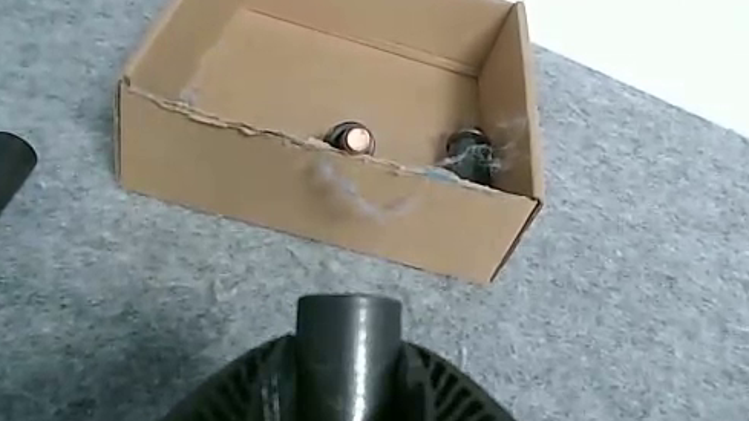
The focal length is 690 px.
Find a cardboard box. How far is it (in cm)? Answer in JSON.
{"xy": [290, 35], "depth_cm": 36.1}
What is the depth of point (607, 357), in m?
0.270
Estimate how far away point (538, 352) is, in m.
0.261
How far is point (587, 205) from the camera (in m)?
0.335
